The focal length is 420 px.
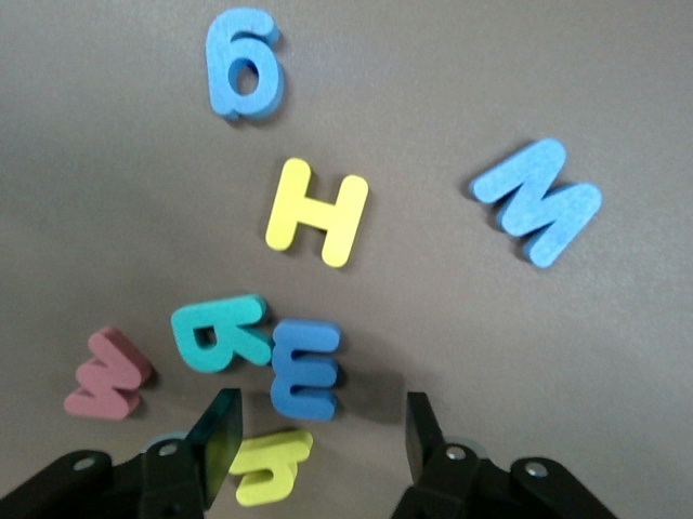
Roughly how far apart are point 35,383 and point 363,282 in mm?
138

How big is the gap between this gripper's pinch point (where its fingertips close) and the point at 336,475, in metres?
0.02

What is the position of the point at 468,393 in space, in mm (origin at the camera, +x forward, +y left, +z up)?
(160, -45, -49)

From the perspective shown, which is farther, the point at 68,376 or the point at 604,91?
the point at 68,376

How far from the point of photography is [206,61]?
14.3cm

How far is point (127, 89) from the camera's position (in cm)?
14.6

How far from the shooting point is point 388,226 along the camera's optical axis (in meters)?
0.15

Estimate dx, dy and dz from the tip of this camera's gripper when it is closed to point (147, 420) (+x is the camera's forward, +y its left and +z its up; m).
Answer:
(0.003, 0.071, -0.001)

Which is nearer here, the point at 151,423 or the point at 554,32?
the point at 554,32

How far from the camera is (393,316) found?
0.16m

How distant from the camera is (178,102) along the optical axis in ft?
0.48

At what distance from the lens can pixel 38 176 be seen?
0.15 metres

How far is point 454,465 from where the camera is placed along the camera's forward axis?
0.11 metres

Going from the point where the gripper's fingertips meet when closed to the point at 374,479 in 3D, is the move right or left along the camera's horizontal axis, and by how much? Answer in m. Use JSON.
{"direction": "right", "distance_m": 0.020}

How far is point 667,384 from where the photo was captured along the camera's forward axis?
156 mm

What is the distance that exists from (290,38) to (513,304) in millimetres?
122

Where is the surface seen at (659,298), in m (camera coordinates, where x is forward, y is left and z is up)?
(0.151, -0.113, -0.013)

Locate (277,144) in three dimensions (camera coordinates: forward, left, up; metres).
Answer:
(0.147, 0.025, 0.042)

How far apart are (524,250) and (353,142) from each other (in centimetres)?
7.1

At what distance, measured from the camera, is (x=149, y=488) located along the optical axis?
0.09 metres

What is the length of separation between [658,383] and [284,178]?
15.7 centimetres

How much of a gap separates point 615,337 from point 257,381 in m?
0.14

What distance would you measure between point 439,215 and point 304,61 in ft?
0.23

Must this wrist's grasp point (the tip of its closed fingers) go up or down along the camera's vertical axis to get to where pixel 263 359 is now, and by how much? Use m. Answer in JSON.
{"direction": "up", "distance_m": 0.027}
